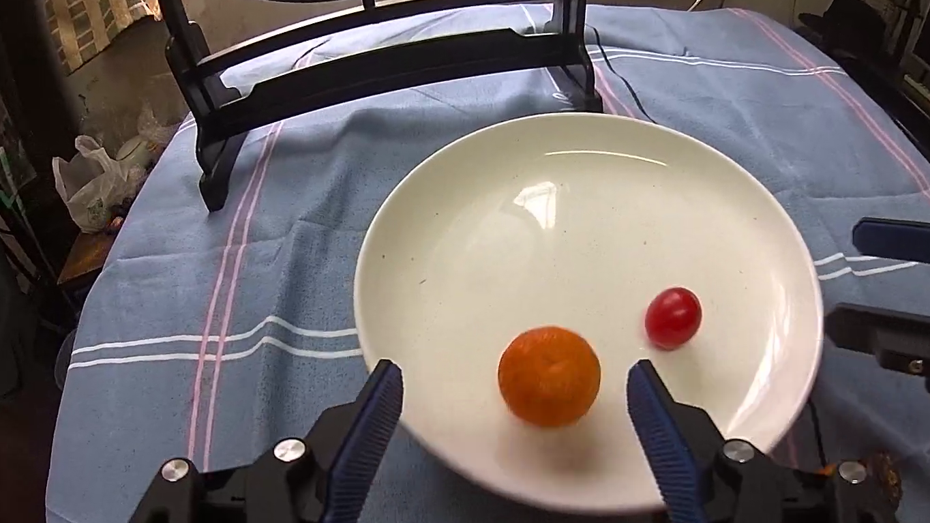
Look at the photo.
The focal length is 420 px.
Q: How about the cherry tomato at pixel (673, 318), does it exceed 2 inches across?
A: nope
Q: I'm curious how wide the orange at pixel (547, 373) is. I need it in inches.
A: 1.7 inches
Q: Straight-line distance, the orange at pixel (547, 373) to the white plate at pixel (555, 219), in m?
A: 0.124 metres
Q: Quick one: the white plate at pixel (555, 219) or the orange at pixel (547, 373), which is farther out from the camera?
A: the white plate
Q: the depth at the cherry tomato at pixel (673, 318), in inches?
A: 7.7 inches
